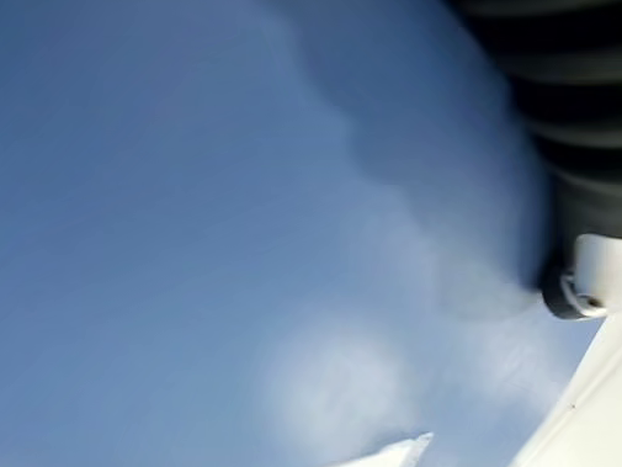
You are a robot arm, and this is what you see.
Operator: Depth of point (303,351) from the viewer? Reply in plain English.
Robot: From the lens, point (303,351) is about 8.2 cm away.
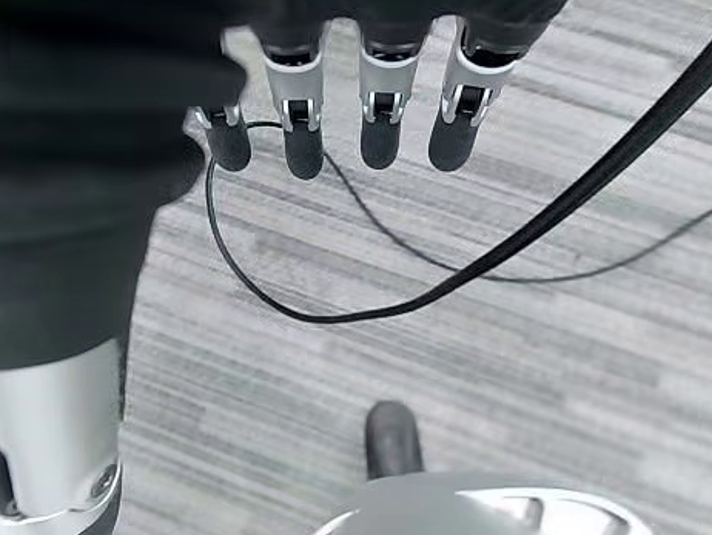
Operator: Depth of point (631,96) from the viewer? Reply in plain English.
Robot: From the lens, point (631,96) is about 67.3 cm away.
